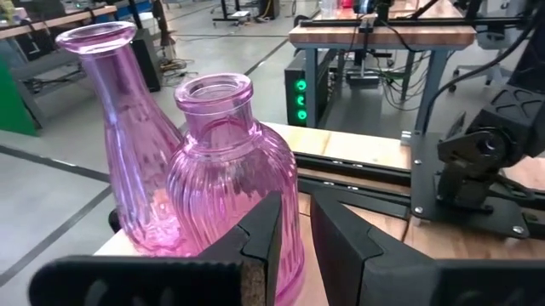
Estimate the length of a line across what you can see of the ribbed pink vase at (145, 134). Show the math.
Real size ≈ 3.7 cm
Endpoints: (107, 148), (172, 125)
Size in the image = sqrt((172 - 107)^2 + (148 - 125)^2) = 69 px
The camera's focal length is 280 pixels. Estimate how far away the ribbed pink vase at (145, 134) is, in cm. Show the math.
Depth = focal length * real size / size in the image = 280 * 3.7 / 69 = 15.0 cm
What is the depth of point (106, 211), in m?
1.632
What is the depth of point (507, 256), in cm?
32.2
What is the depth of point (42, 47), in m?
2.532
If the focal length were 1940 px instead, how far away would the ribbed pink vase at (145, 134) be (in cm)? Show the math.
Depth = focal length * real size / size in the image = 1940 * 3.7 / 69 = 104.0 cm
